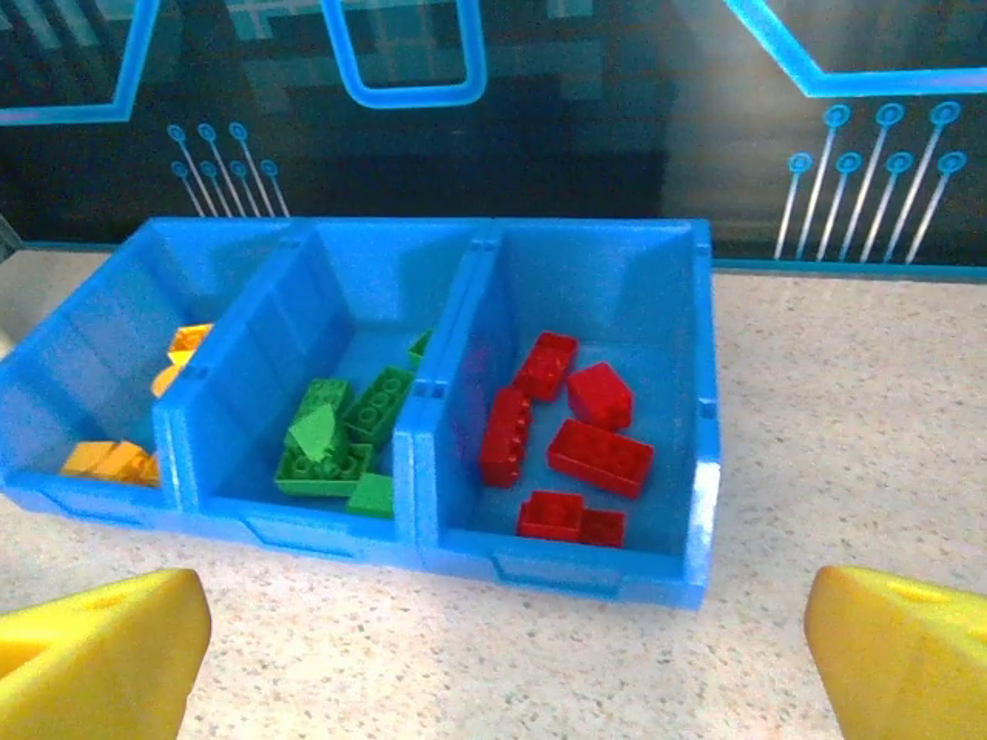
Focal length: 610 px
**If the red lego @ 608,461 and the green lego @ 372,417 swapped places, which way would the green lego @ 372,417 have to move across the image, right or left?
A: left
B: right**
B

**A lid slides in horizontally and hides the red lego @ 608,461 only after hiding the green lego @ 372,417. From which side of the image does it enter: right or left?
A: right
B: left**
B

